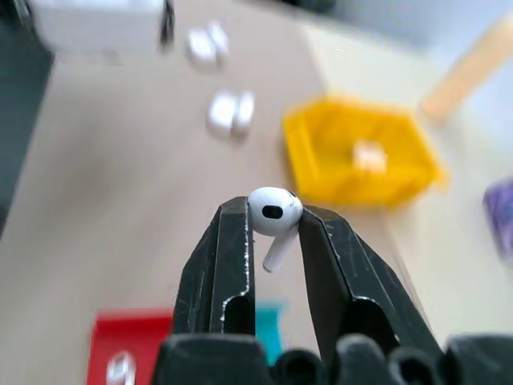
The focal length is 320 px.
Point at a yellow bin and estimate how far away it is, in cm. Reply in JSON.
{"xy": [323, 130], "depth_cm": 40.6}
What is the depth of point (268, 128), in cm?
41.4
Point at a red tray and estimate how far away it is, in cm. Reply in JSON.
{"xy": [138, 333], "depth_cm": 22.9}
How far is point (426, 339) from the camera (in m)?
0.055
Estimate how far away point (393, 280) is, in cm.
6.4
